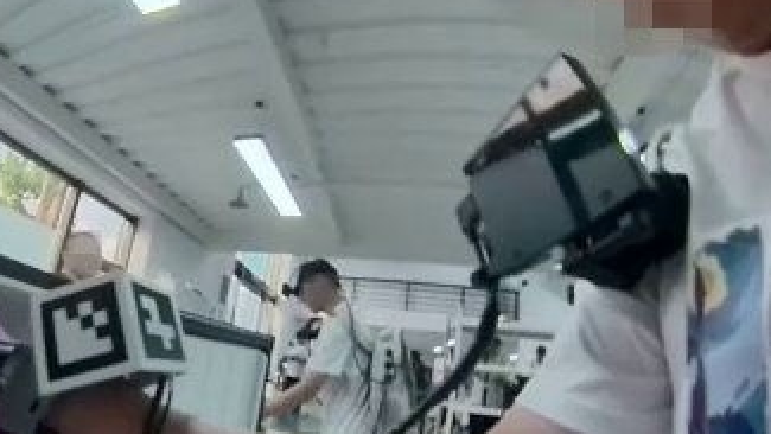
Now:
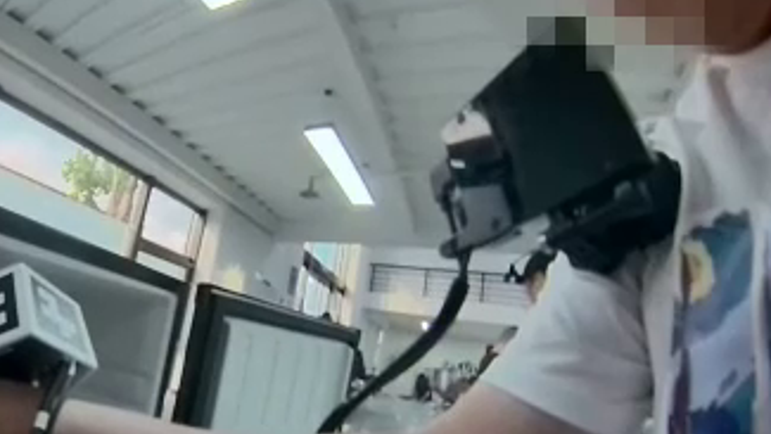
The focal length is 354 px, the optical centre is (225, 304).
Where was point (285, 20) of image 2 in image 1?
[218, 30]
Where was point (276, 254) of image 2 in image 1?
[208, 264]
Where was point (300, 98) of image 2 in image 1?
[230, 108]
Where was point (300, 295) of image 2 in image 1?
[231, 304]
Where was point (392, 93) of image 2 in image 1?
[321, 107]
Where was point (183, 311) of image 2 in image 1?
hidden
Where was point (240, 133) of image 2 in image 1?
[172, 141]
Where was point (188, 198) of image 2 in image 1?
[118, 204]
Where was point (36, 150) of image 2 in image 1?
out of view
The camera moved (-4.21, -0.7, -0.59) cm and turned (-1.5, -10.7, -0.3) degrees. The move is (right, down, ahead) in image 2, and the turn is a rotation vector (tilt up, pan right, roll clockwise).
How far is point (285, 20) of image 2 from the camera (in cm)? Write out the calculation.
Match in image 1: (218, 30)
Lens distortion: too large to triangulate
Estimated depth ≈ 164.7 cm
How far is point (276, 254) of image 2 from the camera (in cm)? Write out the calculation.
Match in image 1: (208, 264)
Lens distortion: small
With the camera's turn undone = (208, 264) rotated by (1.5, 10.7, 0.3) degrees = (275, 254)
Parallax in x = 275 - 276 = -1 px, too small to triangulate
Estimated depth ≈ 459.8 cm
